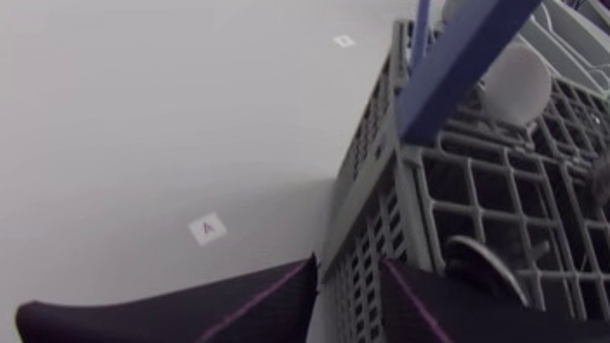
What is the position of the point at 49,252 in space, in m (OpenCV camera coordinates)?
(-0.145, 0.044, 0.183)

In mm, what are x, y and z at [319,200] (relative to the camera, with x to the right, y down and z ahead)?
(9, 18, 244)

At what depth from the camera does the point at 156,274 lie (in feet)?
0.633

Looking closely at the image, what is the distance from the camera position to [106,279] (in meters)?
0.184

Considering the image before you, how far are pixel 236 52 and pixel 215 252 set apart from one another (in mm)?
180

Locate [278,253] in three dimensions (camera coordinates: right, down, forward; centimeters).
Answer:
(-1.6, 4.6, 21.6)

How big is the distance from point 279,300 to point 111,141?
0.207 m

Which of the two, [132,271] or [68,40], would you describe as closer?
[132,271]

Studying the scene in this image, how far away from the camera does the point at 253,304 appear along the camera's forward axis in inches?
2.56

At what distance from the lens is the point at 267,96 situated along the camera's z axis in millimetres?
293

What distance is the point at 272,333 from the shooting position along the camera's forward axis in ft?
0.235

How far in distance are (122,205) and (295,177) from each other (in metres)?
0.110

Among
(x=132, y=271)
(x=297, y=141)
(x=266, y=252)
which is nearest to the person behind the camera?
(x=132, y=271)

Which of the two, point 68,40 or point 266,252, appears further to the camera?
point 68,40

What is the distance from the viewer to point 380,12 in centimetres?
42.1

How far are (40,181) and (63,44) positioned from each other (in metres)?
0.145

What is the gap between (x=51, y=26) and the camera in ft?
0.962

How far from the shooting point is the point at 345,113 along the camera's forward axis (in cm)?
29.9

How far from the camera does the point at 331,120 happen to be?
0.291 m

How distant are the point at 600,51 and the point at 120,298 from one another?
68.9 cm

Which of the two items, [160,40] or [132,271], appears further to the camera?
[160,40]

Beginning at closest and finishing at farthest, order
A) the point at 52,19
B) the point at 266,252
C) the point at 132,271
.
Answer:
the point at 132,271
the point at 266,252
the point at 52,19

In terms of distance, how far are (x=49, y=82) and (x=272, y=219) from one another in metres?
0.208
